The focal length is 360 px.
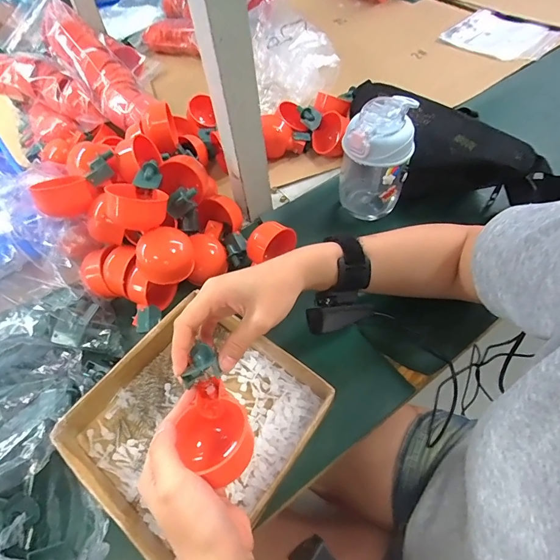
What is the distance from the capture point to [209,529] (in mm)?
225

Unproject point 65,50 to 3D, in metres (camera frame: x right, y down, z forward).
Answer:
(-0.336, -0.359, 0.563)

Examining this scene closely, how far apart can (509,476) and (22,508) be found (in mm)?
406

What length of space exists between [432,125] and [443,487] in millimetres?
451

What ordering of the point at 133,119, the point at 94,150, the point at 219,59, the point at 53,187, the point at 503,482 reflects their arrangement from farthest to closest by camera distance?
the point at 133,119 → the point at 94,150 → the point at 53,187 → the point at 219,59 → the point at 503,482

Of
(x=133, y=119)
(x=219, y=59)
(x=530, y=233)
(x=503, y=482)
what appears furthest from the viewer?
(x=133, y=119)

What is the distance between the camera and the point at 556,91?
622mm

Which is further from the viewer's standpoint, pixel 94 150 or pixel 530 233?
pixel 94 150

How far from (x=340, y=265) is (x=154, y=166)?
0.807ft

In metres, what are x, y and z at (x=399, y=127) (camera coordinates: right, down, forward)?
(0.135, -0.171, 0.404)

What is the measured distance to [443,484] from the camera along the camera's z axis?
411mm

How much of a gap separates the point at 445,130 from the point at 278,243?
0.27m

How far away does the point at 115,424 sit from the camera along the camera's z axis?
14.07 inches

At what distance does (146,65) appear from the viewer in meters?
0.78

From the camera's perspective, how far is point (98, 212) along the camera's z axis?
41.2 centimetres

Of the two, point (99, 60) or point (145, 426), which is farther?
point (99, 60)

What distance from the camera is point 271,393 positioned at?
0.36 m

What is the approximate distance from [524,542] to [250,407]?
22.9 centimetres

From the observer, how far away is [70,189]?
40.8cm

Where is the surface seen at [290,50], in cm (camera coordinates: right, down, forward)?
(1.7, -38.7, 60.5)

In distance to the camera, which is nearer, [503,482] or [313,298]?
[503,482]

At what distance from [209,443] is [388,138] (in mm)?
357

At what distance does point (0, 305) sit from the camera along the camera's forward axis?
1.477ft
